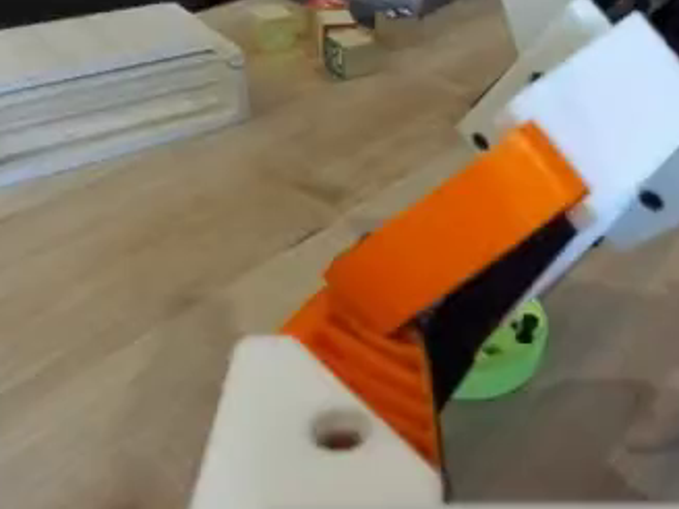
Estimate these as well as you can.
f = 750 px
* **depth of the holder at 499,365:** 35.1 cm
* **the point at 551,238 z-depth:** 18.8 cm
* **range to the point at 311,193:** 49.5 cm
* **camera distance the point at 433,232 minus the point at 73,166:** -36.2 cm
